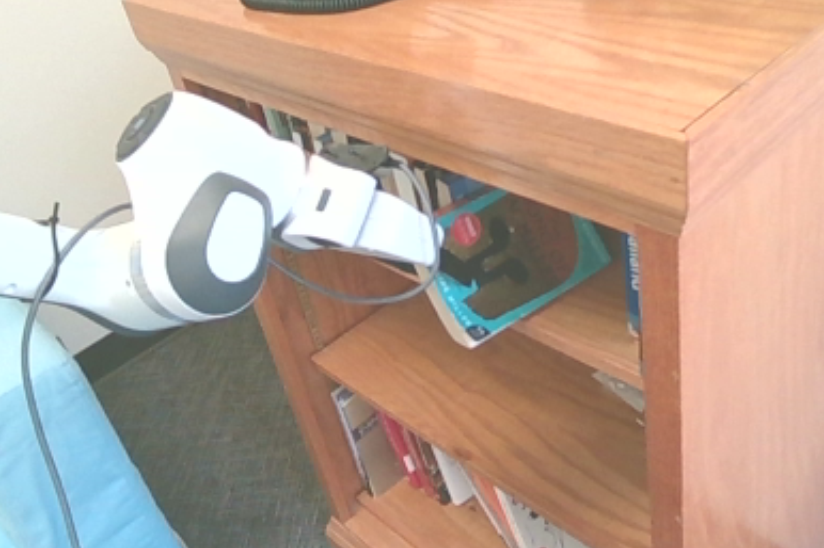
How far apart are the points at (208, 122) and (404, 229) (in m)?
0.178
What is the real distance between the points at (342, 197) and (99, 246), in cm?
20.1
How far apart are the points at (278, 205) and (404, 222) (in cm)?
10.4
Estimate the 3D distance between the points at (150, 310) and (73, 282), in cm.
8.0
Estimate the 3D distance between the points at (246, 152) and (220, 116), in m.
0.034
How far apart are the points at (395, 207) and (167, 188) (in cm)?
18.1
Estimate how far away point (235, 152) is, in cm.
65.3
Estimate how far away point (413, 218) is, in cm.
70.7
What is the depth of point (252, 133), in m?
0.672
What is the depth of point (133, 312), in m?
0.659
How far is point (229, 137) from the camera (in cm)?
65.2
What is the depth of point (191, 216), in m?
0.617
